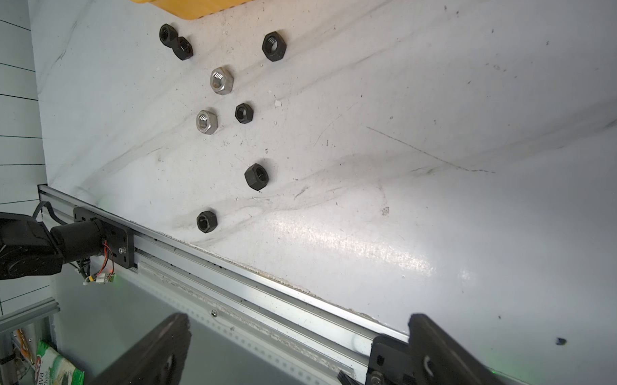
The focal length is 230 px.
<question>Say the depth of the spot at pixel (456, 119).</question>
<answer>17.6 centimetres</answer>
<question>The spot at pixel (90, 223) — depth?</question>
<answer>39.2 centimetres</answer>
<question>Which is more close to camera, the spot at pixel (304, 25) or the spot at pixel (495, 134)?</question>
<answer>The spot at pixel (495, 134)</answer>
<question>Compute the depth of the spot at pixel (300, 247) in camera coordinates.</question>
<answer>24.5 centimetres</answer>
<question>What's the depth to the spot at pixel (394, 155)?</question>
<answer>19.6 centimetres</answer>
<question>Give me the range from the camera to the spot at pixel (209, 245).</question>
<answer>30.5 centimetres</answer>
<question>How far is the spot at pixel (394, 155) away from the spot at pixel (90, 223)?</question>
<answer>51.3 centimetres</answer>
